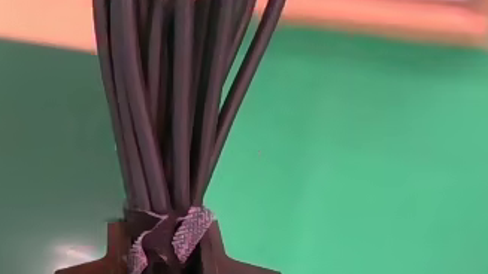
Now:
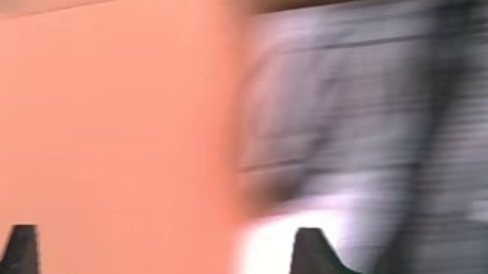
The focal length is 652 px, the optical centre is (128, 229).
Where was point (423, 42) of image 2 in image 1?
out of view
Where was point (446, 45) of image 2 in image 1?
out of view
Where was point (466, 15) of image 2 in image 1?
out of view
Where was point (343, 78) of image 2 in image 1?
out of view
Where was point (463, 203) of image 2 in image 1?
out of view
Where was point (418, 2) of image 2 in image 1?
out of view
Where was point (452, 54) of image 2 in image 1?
out of view
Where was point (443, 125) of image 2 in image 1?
out of view
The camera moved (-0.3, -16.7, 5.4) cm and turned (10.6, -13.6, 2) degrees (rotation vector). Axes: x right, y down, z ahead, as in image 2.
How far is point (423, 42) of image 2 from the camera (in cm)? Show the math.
Same point in image 1: out of view, so can't triangulate
Depth by eye ~ 31.7 cm
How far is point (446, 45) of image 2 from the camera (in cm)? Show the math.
Same point in image 1: out of view, so can't triangulate
Depth by eye ~ 31.0 cm
